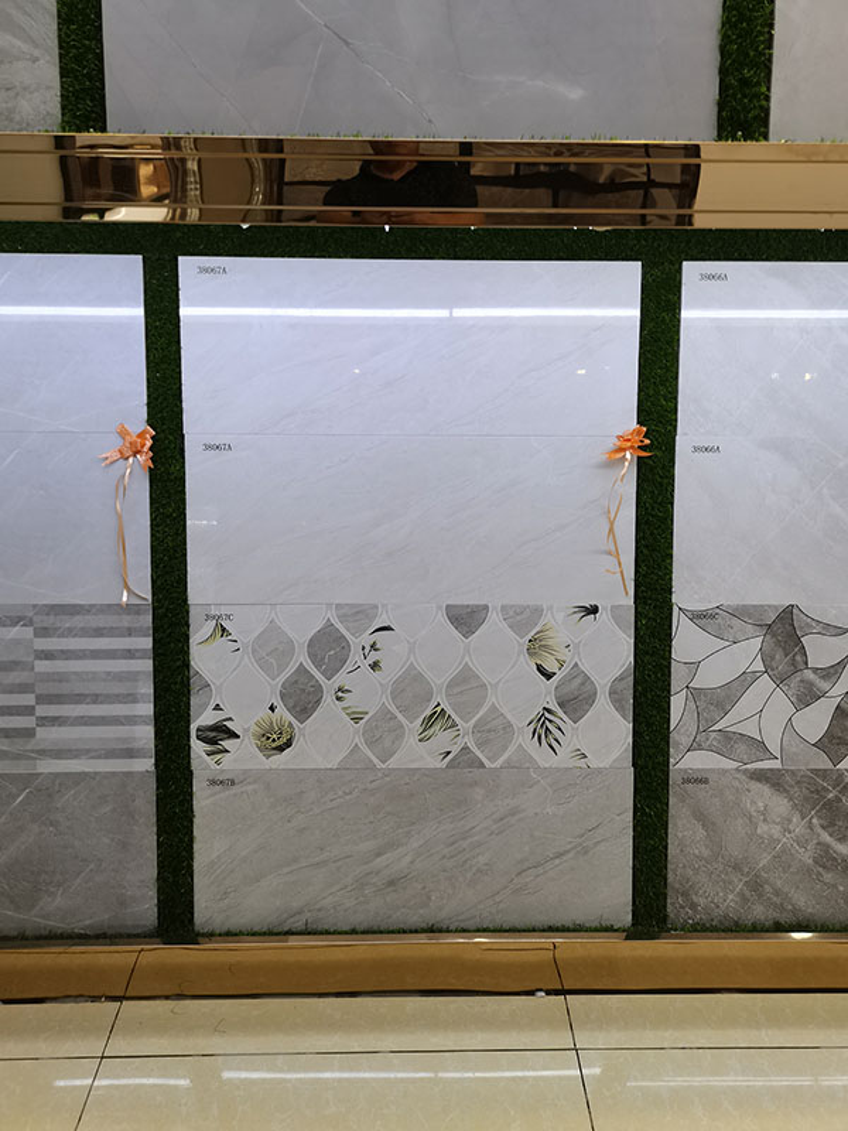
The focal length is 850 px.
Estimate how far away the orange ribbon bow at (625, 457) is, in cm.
148.3
